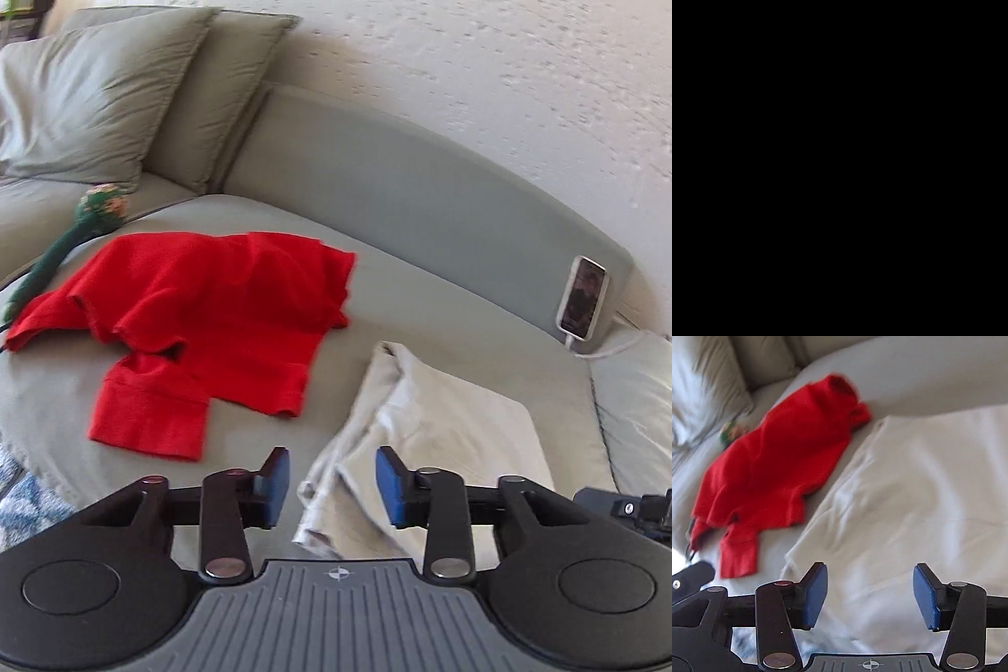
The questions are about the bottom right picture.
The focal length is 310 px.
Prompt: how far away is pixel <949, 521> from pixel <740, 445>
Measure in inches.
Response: 12.4 in

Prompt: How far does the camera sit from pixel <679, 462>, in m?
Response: 0.994 m

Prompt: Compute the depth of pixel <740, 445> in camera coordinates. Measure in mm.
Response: 427 mm

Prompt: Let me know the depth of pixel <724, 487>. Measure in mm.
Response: 410 mm

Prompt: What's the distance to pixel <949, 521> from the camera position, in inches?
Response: 9.4 in

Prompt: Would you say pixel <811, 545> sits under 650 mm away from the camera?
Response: Yes

